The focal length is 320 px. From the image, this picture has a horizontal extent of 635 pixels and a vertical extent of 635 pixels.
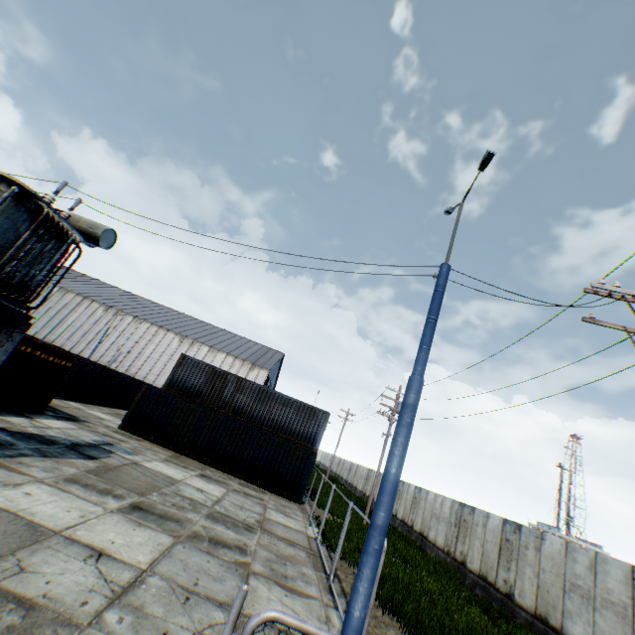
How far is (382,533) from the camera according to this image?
5.03 meters

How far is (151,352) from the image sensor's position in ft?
157

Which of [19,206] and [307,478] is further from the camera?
[307,478]

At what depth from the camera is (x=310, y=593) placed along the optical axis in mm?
8094

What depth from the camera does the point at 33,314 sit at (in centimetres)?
4784

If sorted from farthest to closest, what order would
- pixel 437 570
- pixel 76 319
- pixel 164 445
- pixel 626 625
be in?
pixel 76 319 > pixel 164 445 > pixel 437 570 > pixel 626 625

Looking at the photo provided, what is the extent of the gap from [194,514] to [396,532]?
58.0 feet

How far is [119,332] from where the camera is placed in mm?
48625

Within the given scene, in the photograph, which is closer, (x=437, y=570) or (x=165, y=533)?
(x=165, y=533)

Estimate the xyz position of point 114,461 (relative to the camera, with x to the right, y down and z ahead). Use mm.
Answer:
(-8018, 5705, 12547)

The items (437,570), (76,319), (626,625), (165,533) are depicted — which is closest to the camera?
(165,533)

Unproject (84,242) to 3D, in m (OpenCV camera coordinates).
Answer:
(-8.01, -2.58, 10.93)

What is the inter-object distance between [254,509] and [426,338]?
39.8 feet

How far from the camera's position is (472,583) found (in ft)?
51.0

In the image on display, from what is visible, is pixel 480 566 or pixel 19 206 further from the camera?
pixel 480 566

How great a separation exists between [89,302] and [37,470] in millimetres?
50946

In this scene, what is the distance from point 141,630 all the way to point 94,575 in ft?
4.81

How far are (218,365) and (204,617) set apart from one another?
148 feet

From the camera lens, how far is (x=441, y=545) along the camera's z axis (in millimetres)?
19281

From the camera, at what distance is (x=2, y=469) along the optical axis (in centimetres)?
800

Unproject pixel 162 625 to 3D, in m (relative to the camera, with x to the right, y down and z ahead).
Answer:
(-2.43, 4.83, 4.97)

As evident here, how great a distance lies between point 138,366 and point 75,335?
35.3 feet

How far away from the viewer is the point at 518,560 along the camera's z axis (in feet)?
44.6
